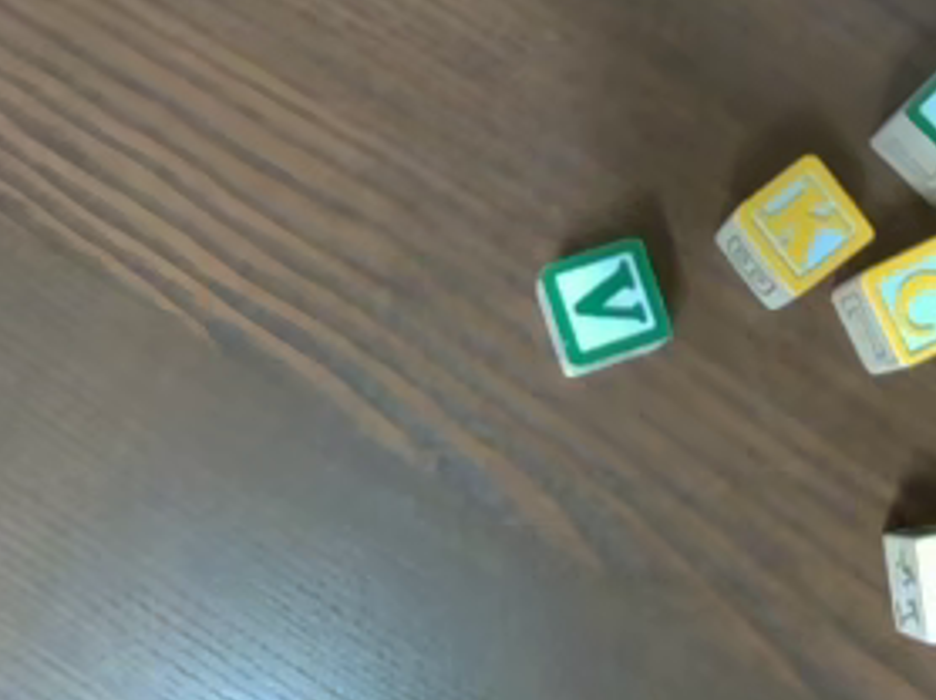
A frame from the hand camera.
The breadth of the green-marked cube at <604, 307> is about 0.03 meters.
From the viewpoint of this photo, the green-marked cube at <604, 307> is 0.31 meters away.
